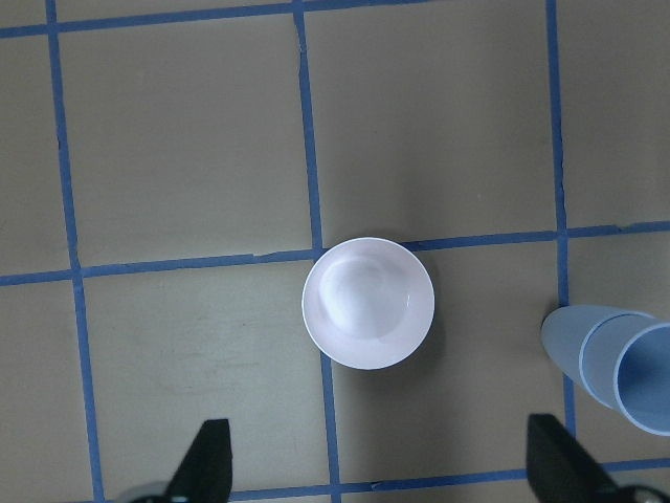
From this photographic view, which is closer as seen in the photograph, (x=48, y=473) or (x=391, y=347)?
(x=391, y=347)

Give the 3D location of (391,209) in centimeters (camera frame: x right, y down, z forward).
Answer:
(4.7, -4.0, 48.3)

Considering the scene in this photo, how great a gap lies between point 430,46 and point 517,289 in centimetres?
25.2

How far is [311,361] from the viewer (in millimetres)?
491

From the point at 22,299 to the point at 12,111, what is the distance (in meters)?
0.18

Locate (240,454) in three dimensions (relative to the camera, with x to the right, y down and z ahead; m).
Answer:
(-0.104, 0.206, 0.495)

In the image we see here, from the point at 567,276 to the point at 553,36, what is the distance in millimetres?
233

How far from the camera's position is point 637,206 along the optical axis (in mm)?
483

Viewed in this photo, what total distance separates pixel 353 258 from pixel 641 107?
317mm

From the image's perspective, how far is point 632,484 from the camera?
0.50 meters

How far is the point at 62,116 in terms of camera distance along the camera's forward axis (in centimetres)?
47.5

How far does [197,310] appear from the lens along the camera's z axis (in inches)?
19.17

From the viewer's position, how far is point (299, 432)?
49.5cm

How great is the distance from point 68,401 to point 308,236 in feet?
0.97

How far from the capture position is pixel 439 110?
47.6 centimetres

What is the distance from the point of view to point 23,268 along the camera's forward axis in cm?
48.6

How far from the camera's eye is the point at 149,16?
1.533 feet

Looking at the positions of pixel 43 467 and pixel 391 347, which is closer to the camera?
pixel 391 347

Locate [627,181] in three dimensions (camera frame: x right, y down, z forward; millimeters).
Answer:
(280, -67, 482)

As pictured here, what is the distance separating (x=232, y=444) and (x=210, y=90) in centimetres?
35.1
